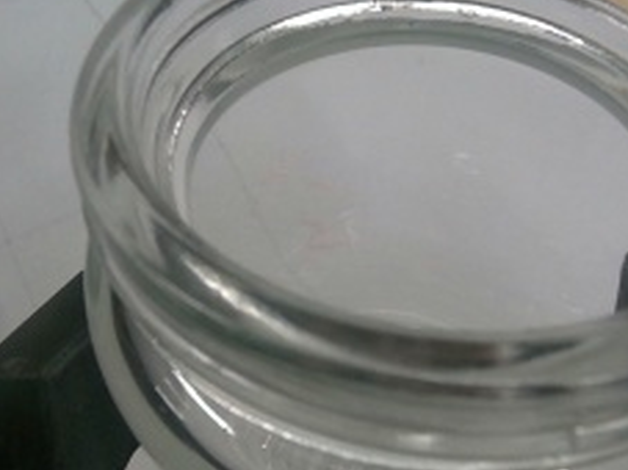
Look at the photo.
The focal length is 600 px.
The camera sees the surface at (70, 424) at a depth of 6.8 centimeters.
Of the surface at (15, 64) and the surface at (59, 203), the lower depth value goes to the surface at (59, 203).
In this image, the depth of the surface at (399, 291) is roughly 21.7 centimeters.
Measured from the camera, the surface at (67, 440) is 6.7 centimeters away.
